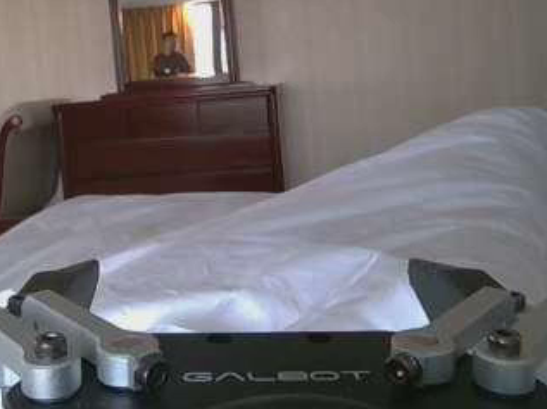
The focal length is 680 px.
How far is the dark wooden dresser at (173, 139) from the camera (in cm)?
350.9
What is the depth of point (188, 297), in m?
0.419
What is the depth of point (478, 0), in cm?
362.6
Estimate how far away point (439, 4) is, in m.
3.657
